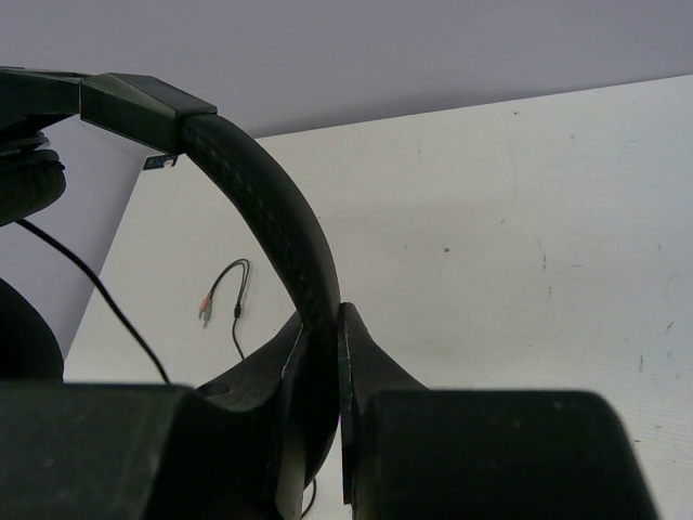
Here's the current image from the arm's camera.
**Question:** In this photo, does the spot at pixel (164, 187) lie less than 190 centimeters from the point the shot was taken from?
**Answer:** Yes

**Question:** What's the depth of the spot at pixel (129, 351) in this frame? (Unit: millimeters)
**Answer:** 726 millimeters

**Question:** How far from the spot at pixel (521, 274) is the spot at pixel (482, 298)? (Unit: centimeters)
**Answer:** 5.0 centimeters

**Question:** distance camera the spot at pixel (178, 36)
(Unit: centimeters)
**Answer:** 59.4 centimeters

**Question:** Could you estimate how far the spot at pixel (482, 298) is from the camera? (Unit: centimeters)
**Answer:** 48.1 centimeters

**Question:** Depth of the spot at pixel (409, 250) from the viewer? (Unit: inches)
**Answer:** 21.5 inches

